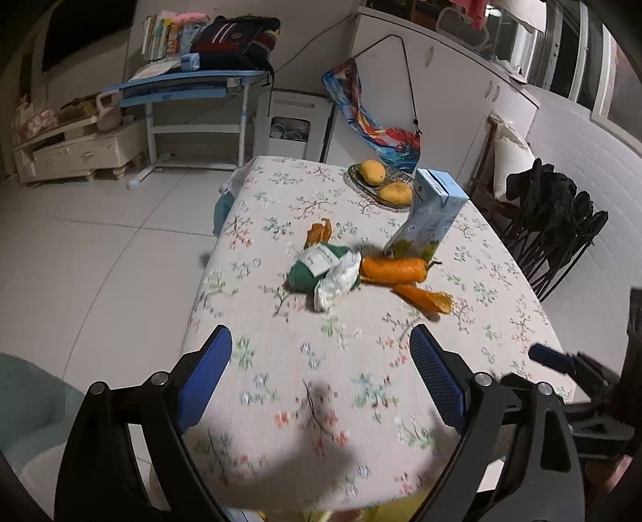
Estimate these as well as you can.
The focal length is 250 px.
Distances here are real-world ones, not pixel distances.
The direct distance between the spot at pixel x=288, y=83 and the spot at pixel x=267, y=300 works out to 133 cm.
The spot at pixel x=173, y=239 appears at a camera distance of 84 cm.
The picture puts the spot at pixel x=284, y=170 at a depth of 41 cm.
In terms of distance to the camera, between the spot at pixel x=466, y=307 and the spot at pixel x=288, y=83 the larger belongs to the spot at pixel x=288, y=83.
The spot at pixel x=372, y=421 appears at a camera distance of 16 cm.
